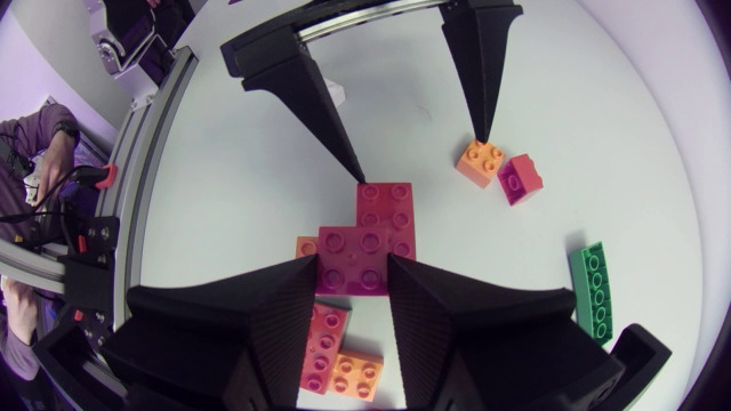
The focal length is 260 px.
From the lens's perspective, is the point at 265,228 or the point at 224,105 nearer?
the point at 265,228

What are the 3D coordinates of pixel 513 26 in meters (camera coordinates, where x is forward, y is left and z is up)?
(0.288, -0.245, 0.257)

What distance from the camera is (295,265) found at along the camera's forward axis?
3.40 inches

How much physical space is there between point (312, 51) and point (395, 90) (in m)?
0.125

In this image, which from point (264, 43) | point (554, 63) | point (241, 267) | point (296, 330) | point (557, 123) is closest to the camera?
point (296, 330)

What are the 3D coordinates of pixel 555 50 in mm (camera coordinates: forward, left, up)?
(265, -307, 217)

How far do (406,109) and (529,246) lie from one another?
169 millimetres

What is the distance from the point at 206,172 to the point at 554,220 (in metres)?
0.340

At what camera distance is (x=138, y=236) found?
20.9 cm

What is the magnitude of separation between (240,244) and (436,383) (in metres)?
0.197

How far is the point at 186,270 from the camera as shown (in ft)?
0.657

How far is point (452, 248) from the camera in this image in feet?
0.612

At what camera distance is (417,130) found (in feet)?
0.749

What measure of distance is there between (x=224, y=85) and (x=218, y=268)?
231 millimetres

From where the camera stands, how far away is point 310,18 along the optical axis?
0.098m

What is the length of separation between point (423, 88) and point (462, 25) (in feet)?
0.468

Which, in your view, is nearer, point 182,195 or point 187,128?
point 182,195

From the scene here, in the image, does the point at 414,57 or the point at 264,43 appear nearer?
the point at 264,43

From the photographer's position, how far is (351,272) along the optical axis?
0.349ft

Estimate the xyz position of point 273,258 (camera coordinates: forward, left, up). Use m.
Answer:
(0.198, 0.066, -0.053)

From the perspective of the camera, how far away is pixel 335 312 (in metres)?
0.152

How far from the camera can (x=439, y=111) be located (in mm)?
235

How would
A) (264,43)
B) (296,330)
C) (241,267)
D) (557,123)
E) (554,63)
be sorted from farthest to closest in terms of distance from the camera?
(554,63) → (557,123) → (241,267) → (264,43) → (296,330)
